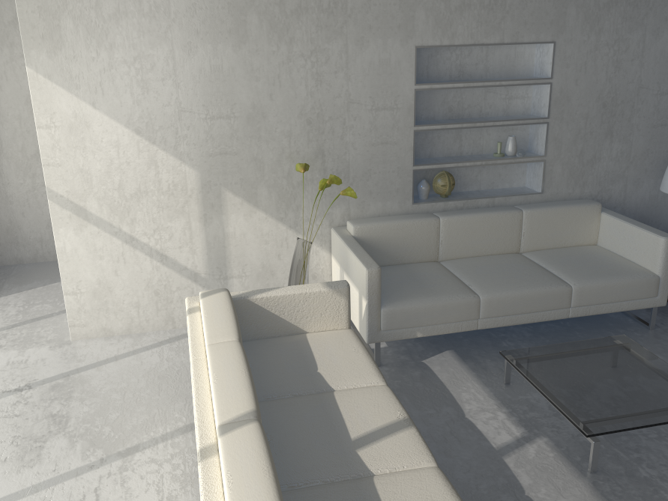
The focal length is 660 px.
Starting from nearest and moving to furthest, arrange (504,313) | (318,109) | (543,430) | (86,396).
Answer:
(543,430)
(86,396)
(504,313)
(318,109)

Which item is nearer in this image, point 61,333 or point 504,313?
point 504,313

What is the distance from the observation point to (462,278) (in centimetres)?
395

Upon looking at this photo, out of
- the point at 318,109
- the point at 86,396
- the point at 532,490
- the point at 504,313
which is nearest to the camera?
the point at 532,490

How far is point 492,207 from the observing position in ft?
14.2

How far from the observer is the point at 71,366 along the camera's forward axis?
12.4ft

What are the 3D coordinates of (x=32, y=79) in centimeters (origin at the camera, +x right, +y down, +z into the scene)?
(-163, -93, 358)

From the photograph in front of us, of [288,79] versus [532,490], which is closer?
[532,490]

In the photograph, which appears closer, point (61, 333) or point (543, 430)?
point (543, 430)

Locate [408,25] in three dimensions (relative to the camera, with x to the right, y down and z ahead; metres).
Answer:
(0.45, -1.34, 3.97)

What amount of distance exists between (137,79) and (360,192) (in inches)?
58.5

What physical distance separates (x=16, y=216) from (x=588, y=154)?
4.37 meters

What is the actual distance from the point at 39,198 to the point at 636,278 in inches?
174

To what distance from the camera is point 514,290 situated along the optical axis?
374 centimetres

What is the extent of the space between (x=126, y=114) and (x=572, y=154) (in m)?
2.88

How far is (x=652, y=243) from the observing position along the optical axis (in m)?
3.97

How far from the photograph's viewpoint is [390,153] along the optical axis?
4.19 meters

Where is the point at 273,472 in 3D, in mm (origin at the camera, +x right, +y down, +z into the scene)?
(-166, 607, 1809)

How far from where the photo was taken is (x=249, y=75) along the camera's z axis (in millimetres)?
3842

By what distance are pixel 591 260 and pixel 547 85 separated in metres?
1.17

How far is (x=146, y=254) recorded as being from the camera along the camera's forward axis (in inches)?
158

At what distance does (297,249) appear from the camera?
377 cm

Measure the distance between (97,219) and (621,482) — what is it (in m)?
3.04
